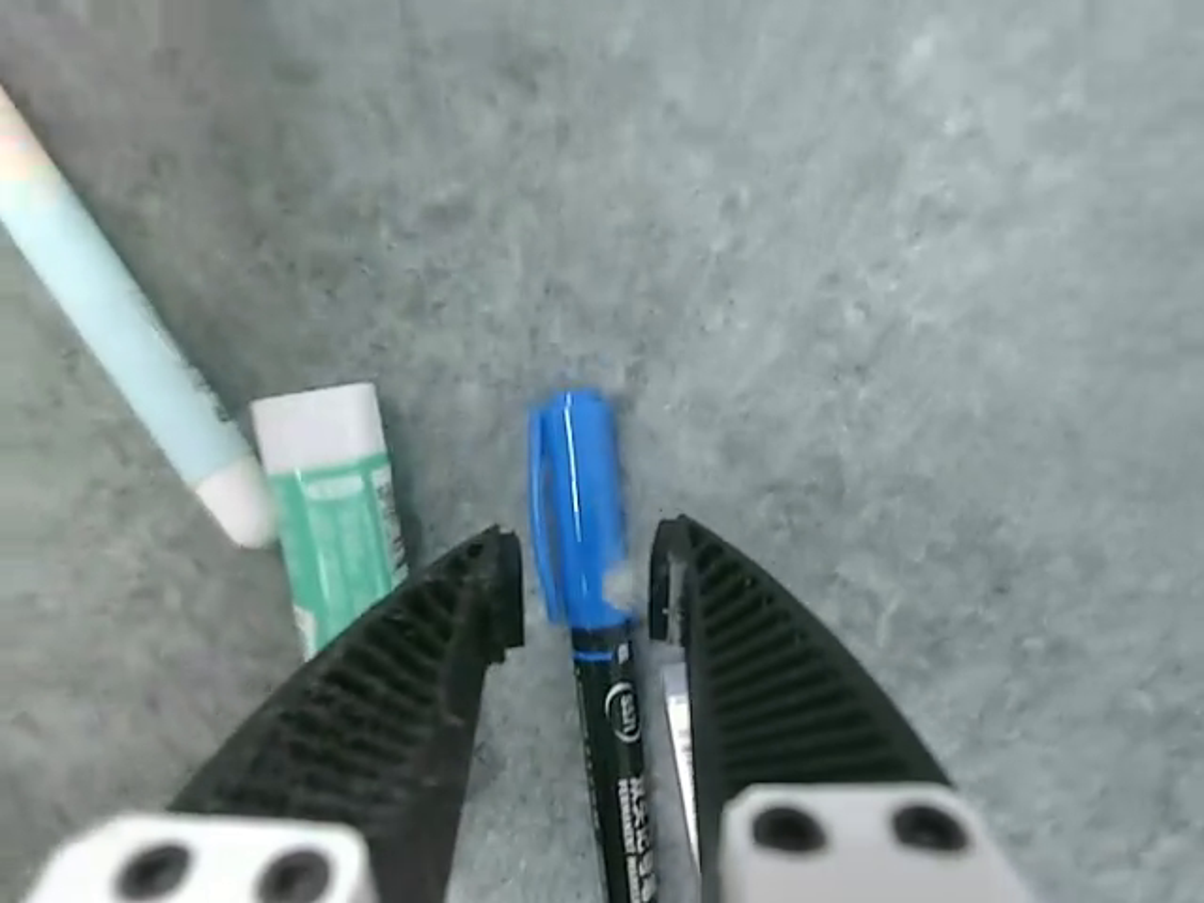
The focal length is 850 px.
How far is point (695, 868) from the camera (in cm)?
15.8
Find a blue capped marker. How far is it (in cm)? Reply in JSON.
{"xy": [574, 497], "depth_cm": 14.1}
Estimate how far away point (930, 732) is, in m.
0.156
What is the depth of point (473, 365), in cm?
15.1
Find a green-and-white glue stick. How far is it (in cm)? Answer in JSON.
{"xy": [335, 529], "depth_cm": 13.6}
